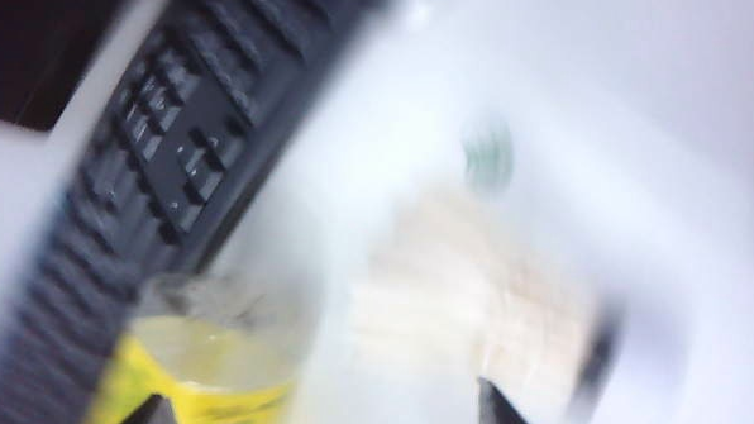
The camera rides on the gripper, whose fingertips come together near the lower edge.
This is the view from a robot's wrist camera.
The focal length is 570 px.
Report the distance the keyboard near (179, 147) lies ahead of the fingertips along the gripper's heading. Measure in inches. 7.2 inches
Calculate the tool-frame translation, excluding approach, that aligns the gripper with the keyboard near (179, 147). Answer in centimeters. left by 8.8 centimeters, down by 4.3 centimeters
